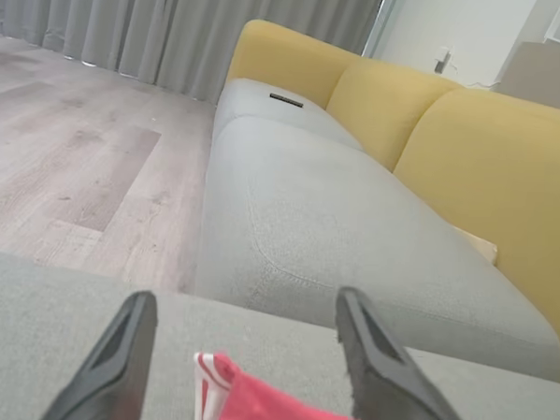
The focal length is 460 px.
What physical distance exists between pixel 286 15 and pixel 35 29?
1846mm

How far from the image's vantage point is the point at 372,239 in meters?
0.76

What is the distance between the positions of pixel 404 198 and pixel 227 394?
99.0 centimetres

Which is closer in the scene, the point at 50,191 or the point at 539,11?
the point at 50,191

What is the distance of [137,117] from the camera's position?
2505 mm

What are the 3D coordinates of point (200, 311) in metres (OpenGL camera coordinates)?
(-0.069, -0.089, -0.388)

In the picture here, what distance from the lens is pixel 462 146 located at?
53.16 inches

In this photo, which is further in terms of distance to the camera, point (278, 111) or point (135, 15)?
point (135, 15)

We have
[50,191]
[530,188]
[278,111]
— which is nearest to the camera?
[530,188]

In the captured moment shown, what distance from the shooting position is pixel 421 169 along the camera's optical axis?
59.76 inches

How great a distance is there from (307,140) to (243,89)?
3.188 ft

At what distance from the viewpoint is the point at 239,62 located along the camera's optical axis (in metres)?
2.86

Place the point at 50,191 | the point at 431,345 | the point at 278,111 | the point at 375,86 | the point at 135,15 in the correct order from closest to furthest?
the point at 431,345, the point at 50,191, the point at 278,111, the point at 375,86, the point at 135,15

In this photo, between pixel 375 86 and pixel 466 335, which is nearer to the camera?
pixel 466 335

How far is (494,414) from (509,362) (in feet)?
1.13

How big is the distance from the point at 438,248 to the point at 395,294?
0.808 ft

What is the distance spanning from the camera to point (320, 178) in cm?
99.5

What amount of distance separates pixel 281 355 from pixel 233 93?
1.94 meters

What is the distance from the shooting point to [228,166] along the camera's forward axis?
1.10m

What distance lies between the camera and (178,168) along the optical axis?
1.92 m

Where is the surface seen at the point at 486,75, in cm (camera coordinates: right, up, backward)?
(81.5, 52.8, -193.9)

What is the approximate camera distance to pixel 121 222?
129.1 centimetres

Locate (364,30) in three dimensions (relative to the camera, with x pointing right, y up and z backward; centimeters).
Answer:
(62.4, 134.3, -366.8)
